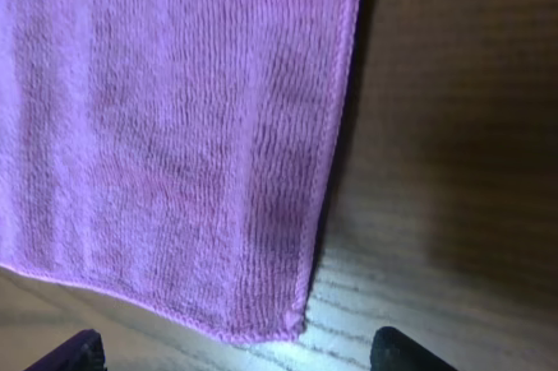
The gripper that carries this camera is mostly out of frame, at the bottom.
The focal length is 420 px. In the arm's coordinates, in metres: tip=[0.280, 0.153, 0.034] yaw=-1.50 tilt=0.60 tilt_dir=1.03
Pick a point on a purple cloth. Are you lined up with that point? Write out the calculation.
Purple cloth: pixel (104, 116)
Spot straight below the gripper: (302, 304)
Error right in the picture ≈ -0.087 m
Error up in the picture ≈ 0.064 m
Picture right, in the arm's axes = (cos(yaw), sin(yaw)) = (cos(-1.50), sin(-1.50)) = (0.071, -0.997)
Picture up, in the arm's axes = (-sin(yaw), cos(yaw)) = (0.997, 0.071)
Move = error right · picture right + error up · picture up = -0.087 · (0.071, -0.997) + 0.064 · (0.997, 0.071) = (0.058, 0.091) m
Target = tip + move = (0.280, 0.153) + (0.058, 0.091) = (0.338, 0.244) m
Length of the move = √(0.058² + 0.091²) = 0.108 m
Lined up (within 0.02 m)? 0.108 ≥ 0.02, so no
